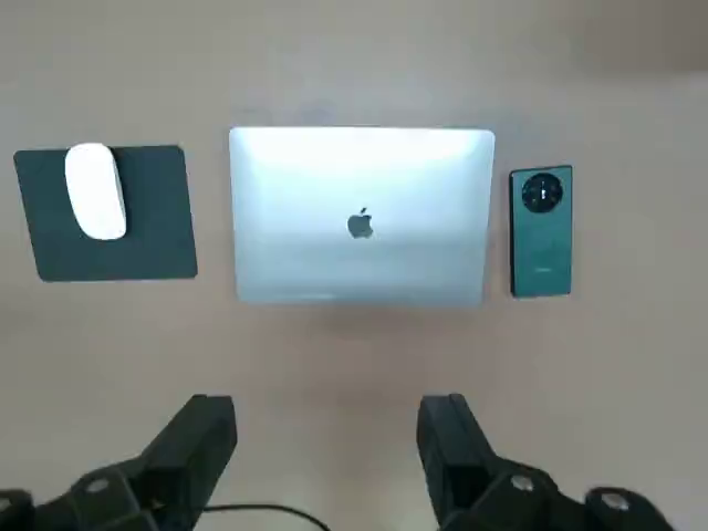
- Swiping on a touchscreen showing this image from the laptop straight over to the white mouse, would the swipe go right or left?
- left
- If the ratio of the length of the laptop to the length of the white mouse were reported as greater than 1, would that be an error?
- no
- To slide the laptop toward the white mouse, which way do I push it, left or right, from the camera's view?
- left
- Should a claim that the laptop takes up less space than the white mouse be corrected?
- yes
